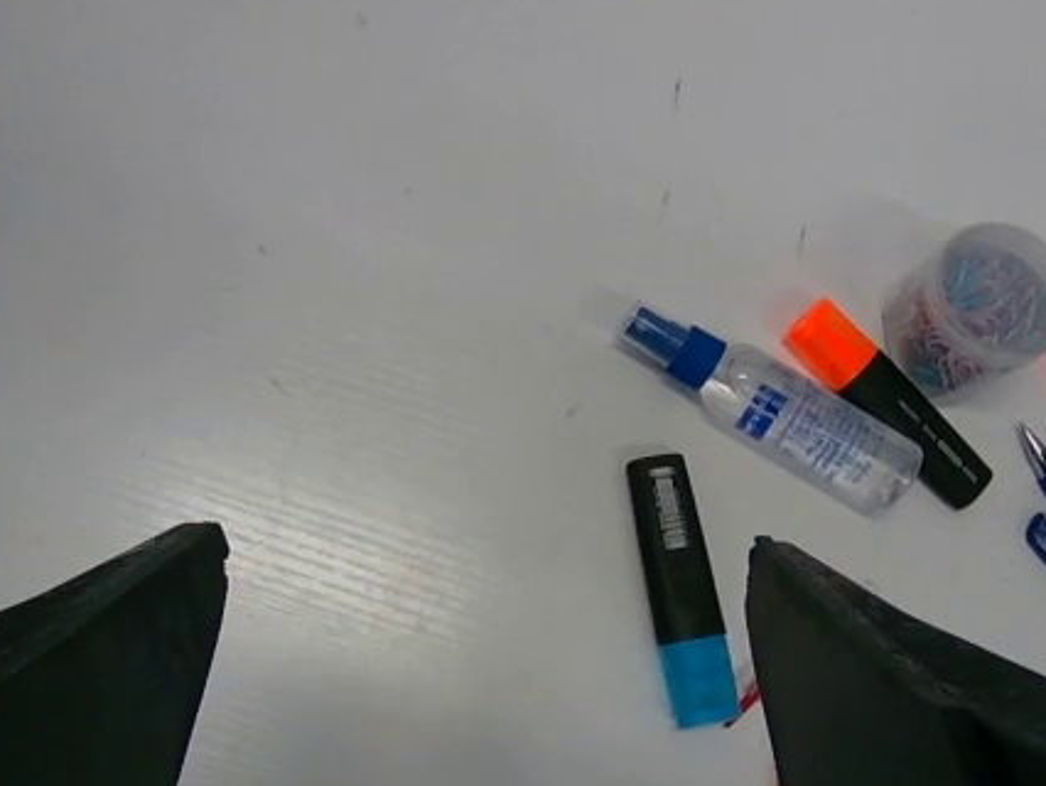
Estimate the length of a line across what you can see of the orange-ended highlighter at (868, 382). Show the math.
True span ≈ 10.3 cm
Endpoints: (802, 316), (978, 492)
Apparent span = √((978 - 802)² + (492 - 316)²) = 249 px
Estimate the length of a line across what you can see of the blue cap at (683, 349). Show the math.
True span ≈ 3.9 cm
Endpoints: (631, 314), (713, 369)
Apparent span = √((713 - 631)² + (369 - 314)²) = 99 px
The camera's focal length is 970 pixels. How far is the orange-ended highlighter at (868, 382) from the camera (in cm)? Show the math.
Distance = focal length · true span / apparent span = 970 · 10.3 / 249 = 40.1 cm
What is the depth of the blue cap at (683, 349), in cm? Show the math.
Distance = focal length · true span / apparent span = 970 · 3.9 / 99 = 38.2 cm
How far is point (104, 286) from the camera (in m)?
0.373
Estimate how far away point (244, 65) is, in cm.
40.1
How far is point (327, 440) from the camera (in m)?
0.374
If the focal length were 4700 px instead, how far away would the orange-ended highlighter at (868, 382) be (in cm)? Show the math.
Distance = focal length · true span / apparent span = 4700 · 10.3 / 249 = 194.4 cm
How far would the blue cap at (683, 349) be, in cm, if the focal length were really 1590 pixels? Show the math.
Distance = focal length · true span / apparent span = 1590 · 3.9 / 99 = 62.6 cm
